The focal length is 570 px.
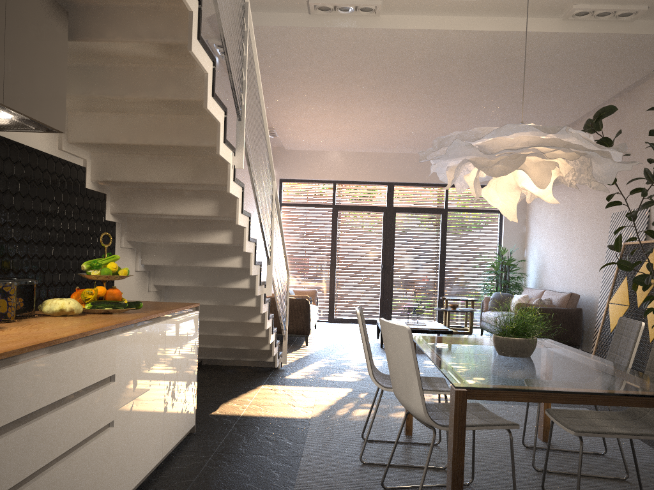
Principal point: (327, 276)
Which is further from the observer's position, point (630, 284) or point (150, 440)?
point (630, 284)

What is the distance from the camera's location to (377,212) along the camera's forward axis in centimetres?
1160

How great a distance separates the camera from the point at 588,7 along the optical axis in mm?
4956

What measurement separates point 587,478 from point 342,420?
1729mm

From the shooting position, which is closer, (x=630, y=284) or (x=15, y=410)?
(x=15, y=410)

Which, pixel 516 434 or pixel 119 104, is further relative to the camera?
pixel 516 434

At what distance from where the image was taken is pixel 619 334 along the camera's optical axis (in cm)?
356

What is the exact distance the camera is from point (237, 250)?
4.32 m

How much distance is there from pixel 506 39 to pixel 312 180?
6.45 meters

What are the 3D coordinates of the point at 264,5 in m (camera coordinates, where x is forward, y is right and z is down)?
(5.20, -0.57, -2.49)

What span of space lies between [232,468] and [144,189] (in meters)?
1.87

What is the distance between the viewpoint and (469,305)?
37.9 ft

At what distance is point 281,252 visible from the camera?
221 inches

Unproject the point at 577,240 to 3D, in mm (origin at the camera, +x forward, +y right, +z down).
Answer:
(8727, 3868, -554)

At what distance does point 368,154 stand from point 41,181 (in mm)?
9011

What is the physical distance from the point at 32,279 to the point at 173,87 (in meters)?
1.15

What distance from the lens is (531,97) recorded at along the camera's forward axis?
723cm

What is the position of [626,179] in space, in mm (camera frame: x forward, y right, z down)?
(7241, 3840, -1237)

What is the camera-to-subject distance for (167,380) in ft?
10.5

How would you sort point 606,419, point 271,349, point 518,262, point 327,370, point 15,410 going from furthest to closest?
point 518,262 > point 327,370 > point 271,349 > point 606,419 > point 15,410

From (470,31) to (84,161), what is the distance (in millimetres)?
3752

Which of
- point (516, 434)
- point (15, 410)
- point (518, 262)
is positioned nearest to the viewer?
point (15, 410)

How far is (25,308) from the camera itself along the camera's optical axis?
100.0 inches
